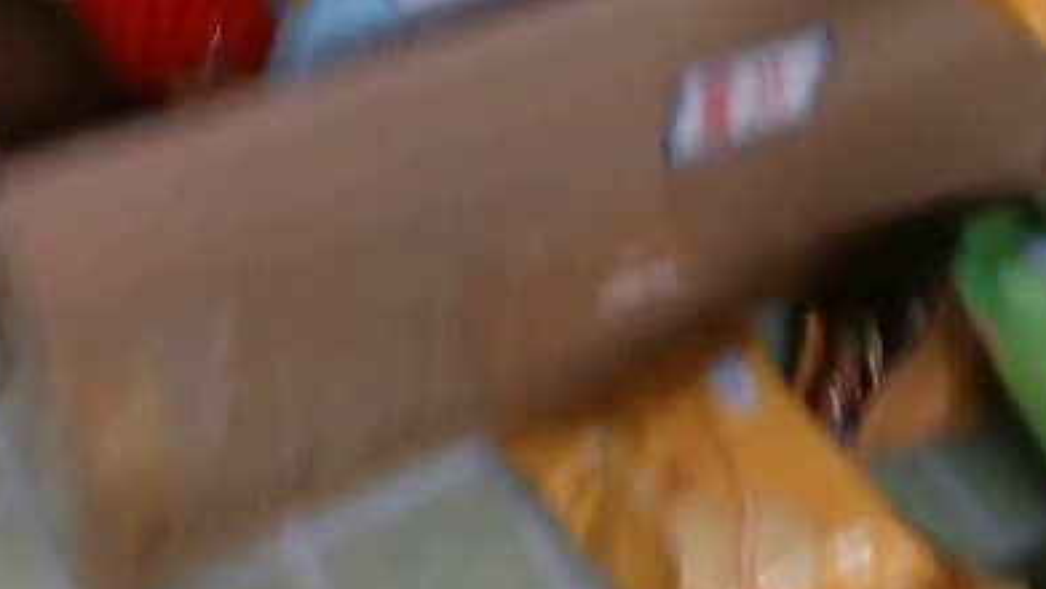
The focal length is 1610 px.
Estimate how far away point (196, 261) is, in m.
0.28
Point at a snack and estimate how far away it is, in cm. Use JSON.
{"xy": [739, 539], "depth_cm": 36.5}
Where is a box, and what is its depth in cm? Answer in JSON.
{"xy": [271, 290], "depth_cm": 29.3}
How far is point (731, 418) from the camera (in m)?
0.38
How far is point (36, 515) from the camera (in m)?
0.38
